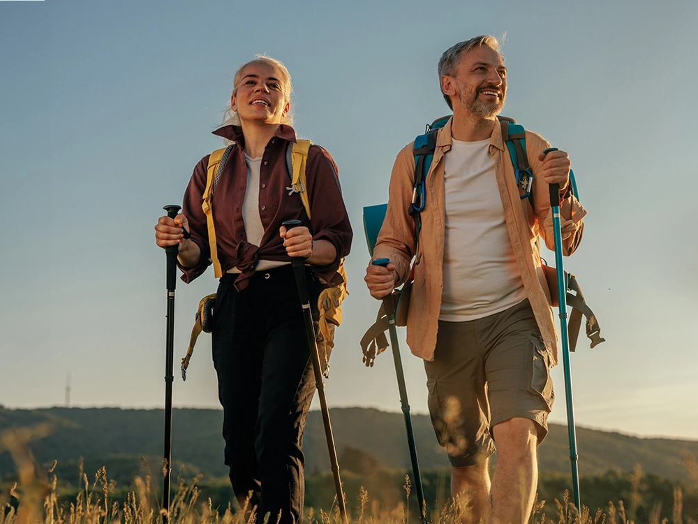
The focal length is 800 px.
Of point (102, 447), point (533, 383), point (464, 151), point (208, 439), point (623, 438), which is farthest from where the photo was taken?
point (102, 447)

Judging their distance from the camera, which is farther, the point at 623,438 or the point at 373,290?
the point at 623,438

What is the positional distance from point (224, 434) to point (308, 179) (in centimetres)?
162

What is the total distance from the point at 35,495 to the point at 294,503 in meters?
3.05

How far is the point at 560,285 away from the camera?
463 cm

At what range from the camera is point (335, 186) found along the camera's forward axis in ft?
16.1

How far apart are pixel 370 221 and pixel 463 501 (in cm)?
235

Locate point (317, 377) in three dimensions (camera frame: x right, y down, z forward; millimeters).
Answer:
(-179, 651, 4499)

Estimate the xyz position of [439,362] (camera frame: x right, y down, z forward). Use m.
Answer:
(0.54, 0.60, 4.80)

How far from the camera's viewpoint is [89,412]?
64597mm

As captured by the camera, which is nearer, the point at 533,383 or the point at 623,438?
the point at 533,383

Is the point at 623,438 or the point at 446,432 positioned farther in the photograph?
the point at 623,438

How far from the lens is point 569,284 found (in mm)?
4771

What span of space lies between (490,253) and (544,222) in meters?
0.45

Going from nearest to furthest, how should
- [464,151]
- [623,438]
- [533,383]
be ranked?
1. [533,383]
2. [464,151]
3. [623,438]

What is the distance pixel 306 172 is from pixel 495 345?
5.07ft

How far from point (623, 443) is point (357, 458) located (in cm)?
2665

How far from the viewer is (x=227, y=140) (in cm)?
537

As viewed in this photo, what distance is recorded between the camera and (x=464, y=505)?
140 inches

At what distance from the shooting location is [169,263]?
16.2 ft

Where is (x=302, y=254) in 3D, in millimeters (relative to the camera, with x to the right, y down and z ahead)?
(-256, -41, 4409)

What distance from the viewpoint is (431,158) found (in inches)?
197

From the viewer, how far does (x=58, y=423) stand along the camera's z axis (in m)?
1.68
